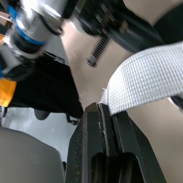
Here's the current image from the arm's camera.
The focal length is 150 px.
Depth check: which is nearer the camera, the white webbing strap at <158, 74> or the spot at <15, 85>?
The white webbing strap at <158, 74>.
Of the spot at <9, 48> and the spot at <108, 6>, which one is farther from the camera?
The spot at <9, 48>.
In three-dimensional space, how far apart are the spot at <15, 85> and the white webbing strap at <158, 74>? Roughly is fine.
Approx. 0.73 meters.
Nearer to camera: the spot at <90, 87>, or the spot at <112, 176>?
The spot at <112, 176>.
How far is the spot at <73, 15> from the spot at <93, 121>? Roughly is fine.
Approx. 0.12 meters.
